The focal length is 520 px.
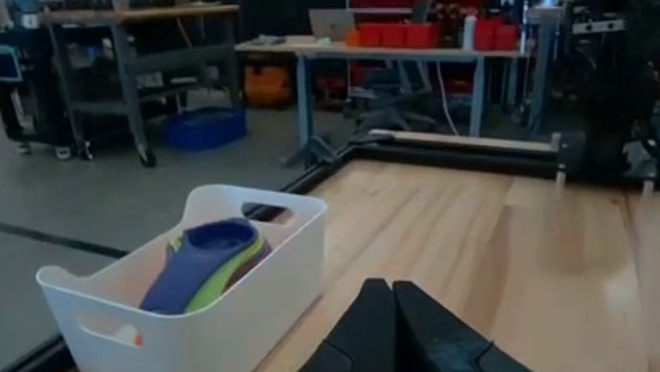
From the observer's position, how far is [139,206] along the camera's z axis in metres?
3.021

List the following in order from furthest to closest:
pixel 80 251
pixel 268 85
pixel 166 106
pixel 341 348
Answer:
pixel 268 85 → pixel 166 106 → pixel 80 251 → pixel 341 348

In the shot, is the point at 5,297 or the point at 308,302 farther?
the point at 5,297

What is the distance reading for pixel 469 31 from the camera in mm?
2767

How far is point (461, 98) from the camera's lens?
11.751 feet

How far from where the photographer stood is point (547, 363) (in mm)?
346

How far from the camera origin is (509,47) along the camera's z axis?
2649 millimetres

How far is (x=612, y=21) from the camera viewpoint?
1.689ft

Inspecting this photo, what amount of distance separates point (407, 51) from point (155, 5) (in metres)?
2.041

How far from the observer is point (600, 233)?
1.713 feet

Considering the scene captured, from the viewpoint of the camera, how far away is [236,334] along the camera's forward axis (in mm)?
327

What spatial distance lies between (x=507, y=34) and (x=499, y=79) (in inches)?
35.35

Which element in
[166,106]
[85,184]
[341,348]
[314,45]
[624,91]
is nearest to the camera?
[341,348]

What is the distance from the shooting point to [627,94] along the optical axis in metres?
0.638

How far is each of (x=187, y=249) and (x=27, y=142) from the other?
4.616m

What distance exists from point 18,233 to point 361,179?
2.624 metres

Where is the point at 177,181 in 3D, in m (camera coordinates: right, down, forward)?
(-0.982, -0.027, 3.405)

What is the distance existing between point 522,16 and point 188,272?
8.656ft

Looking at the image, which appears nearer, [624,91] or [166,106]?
[624,91]

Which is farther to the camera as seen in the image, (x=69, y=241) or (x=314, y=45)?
(x=314, y=45)

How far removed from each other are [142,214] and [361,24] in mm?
1739

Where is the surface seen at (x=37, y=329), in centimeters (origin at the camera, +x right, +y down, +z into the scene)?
(-107.7, 53.1, 190.8)

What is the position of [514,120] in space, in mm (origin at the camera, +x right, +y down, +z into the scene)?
(1230, -433, 3418)
